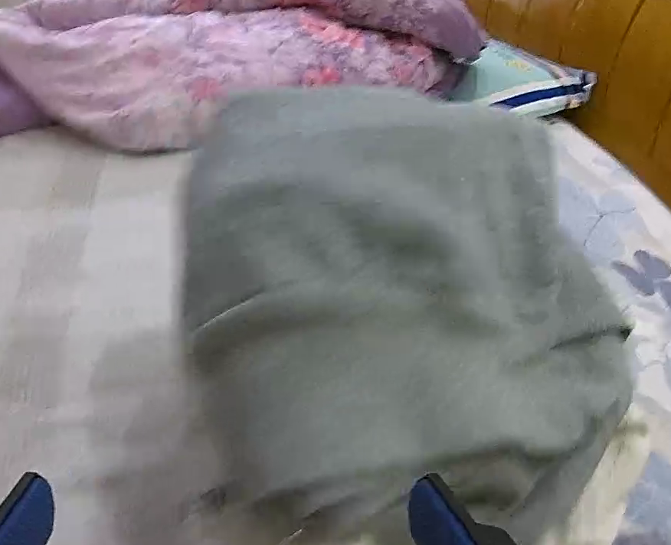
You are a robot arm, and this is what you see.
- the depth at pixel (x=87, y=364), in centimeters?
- ~36.9 cm
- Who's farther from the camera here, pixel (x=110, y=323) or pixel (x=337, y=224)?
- pixel (x=110, y=323)
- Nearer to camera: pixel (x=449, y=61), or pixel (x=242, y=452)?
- pixel (x=242, y=452)
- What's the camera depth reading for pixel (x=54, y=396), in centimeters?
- ~33.6 cm
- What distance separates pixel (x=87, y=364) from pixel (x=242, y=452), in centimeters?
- ~28.4 cm
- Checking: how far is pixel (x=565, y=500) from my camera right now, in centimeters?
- ~21.7 cm
